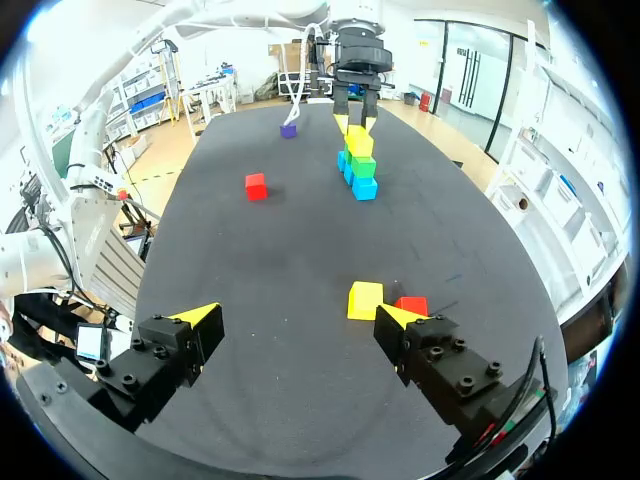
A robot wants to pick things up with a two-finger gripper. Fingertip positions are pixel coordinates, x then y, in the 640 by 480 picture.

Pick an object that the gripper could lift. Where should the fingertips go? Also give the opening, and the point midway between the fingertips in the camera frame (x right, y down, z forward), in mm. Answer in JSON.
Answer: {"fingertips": [[242, 193], [271, 188]], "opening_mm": 50, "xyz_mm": [-81, -68, 334]}

